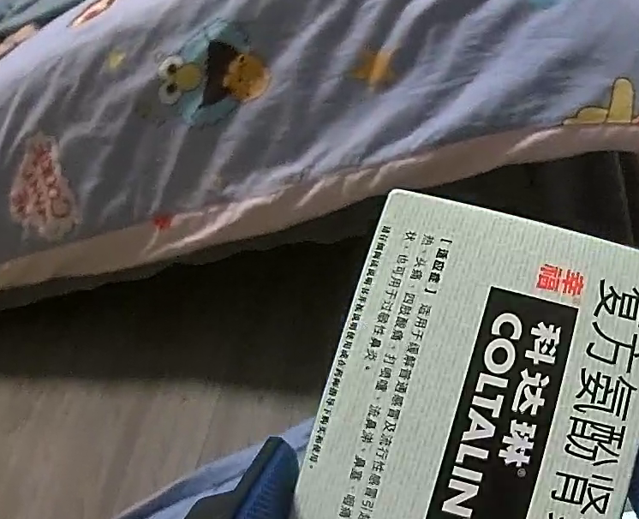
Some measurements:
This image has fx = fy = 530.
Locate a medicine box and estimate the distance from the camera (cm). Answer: <464, 468>, 9 centimetres
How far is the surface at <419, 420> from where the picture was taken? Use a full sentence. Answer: From the viewpoint of this photo, the surface at <419, 420> is 10 centimetres away.
